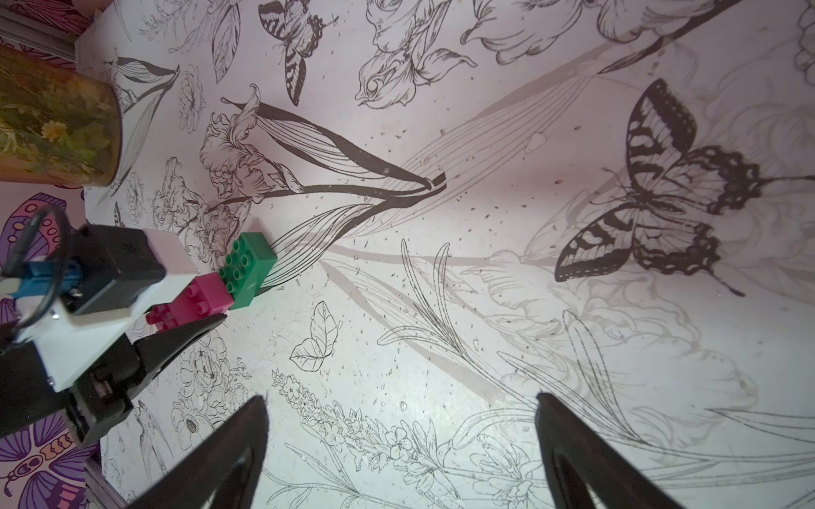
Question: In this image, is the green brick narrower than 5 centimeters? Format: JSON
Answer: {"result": true}

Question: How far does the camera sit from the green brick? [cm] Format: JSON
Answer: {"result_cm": 24.0}

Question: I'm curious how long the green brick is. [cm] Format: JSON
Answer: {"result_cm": 5.5}

